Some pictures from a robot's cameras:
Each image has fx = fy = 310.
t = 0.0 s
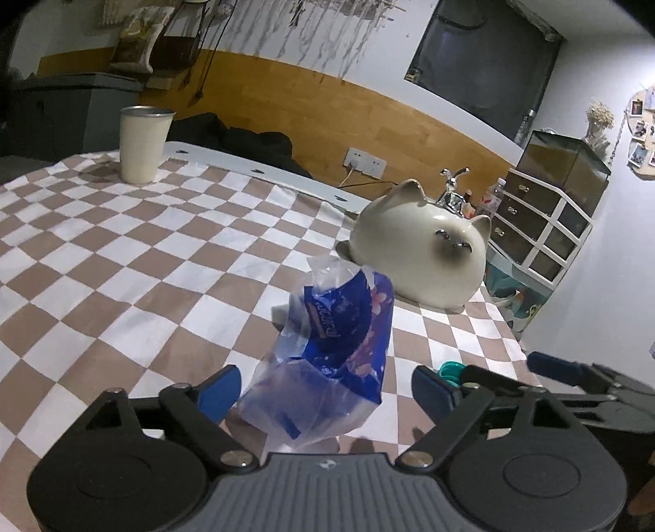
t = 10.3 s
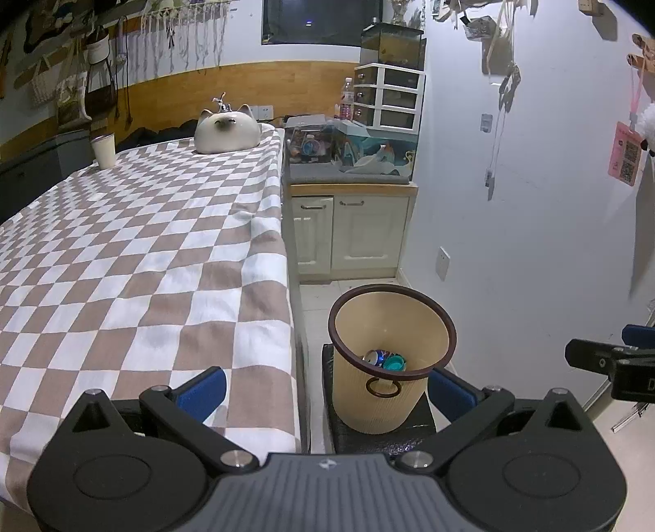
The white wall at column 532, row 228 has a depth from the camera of 24.2 inches.
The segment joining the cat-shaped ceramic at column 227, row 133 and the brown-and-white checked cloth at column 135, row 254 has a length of 20.6 inches.
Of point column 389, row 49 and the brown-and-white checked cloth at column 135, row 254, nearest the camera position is the brown-and-white checked cloth at column 135, row 254.
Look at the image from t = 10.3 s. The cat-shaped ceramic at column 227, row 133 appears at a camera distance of 25.8 inches.
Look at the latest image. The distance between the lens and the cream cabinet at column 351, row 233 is 54.7 inches.
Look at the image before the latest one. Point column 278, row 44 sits 36.8 inches from the camera.
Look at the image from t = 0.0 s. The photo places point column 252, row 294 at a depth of 9.5 inches.
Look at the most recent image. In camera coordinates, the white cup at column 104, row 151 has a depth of 25.7 inches.
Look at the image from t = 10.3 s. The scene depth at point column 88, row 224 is 14.2 inches.
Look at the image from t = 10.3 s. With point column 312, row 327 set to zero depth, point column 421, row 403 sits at -22.0 inches.
